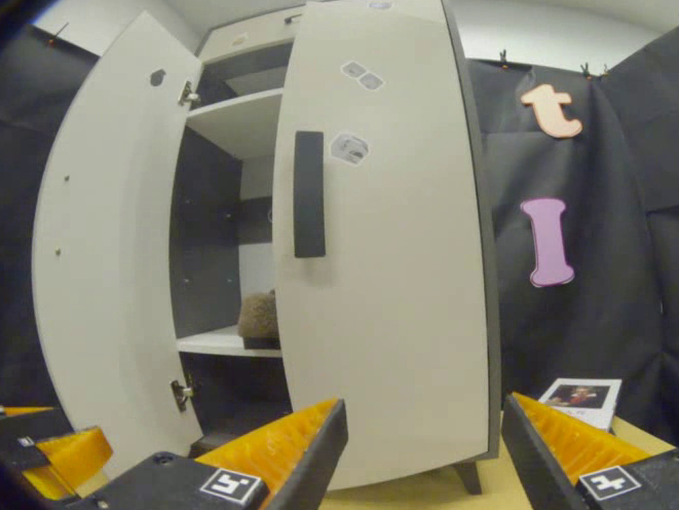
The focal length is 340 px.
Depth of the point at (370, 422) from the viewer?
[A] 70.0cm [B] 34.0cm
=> [B] 34.0cm
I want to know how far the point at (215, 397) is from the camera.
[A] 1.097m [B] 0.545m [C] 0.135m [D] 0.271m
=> [B] 0.545m
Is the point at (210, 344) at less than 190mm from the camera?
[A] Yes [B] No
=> [B] No
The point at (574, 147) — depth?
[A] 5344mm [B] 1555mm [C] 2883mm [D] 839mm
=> [D] 839mm
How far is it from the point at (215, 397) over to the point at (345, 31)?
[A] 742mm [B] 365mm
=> [A] 742mm
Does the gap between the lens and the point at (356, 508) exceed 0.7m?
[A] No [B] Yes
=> [A] No
